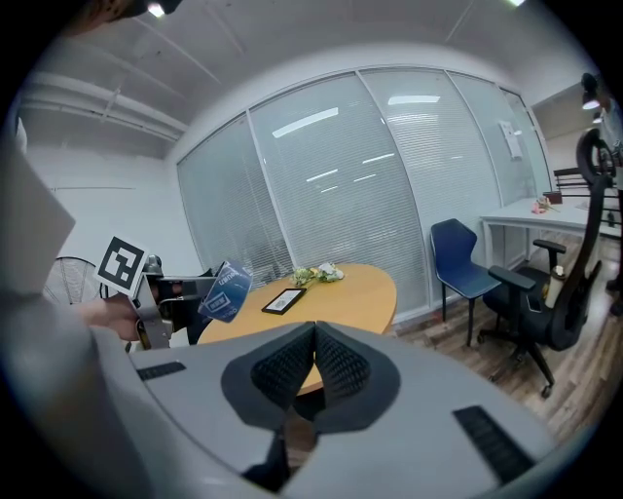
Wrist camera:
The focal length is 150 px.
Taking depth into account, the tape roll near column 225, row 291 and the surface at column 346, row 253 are 1.057m apart.
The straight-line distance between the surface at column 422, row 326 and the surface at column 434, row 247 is 0.701m.
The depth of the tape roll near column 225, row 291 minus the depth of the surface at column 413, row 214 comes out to -0.842m.
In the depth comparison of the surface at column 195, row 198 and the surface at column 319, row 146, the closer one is the surface at column 319, row 146.
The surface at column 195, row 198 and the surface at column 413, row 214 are 2.132m apart.
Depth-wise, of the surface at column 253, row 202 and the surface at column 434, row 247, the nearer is the surface at column 434, row 247.
